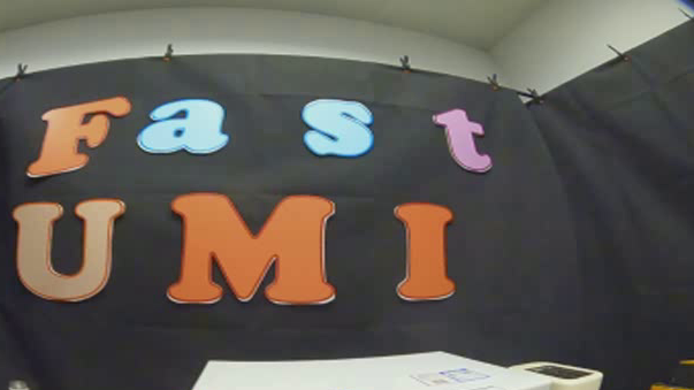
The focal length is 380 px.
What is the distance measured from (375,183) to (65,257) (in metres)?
0.705

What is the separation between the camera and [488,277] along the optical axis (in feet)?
2.565

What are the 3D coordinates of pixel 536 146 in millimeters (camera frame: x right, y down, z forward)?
(550, -177, 955)

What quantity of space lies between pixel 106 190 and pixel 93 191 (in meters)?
0.031

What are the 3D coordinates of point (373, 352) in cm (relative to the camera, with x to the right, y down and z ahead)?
(6.9, 37.3, 71.4)

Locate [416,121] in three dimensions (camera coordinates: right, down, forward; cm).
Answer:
(17.9, -21.4, 91.1)

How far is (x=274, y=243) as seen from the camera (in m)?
0.721

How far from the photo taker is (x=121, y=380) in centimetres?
55.5

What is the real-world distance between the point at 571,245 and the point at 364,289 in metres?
0.597

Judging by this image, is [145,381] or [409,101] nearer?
[145,381]

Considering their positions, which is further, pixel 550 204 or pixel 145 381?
pixel 550 204

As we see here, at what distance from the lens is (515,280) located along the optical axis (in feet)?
2.585

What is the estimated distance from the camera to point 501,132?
0.948 m

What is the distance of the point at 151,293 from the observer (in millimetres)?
626

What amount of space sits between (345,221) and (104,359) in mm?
617

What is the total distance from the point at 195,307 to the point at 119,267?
185 millimetres

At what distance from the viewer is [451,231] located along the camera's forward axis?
0.813 m

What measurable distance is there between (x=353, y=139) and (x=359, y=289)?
383mm

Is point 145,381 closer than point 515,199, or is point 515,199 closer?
point 145,381

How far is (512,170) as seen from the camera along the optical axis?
0.904m

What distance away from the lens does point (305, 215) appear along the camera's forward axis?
75.3cm
